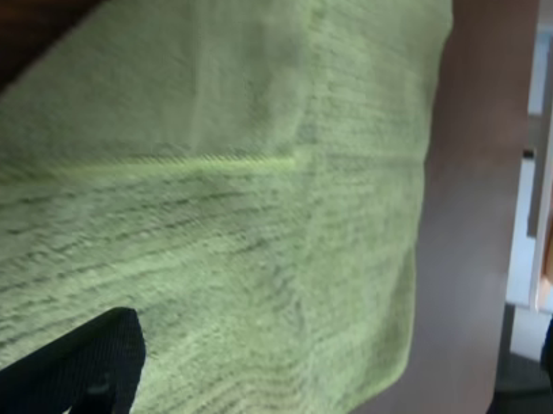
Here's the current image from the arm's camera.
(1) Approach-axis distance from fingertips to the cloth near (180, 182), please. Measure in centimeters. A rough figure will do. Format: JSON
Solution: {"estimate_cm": 7}
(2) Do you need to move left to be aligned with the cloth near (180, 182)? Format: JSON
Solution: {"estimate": true}
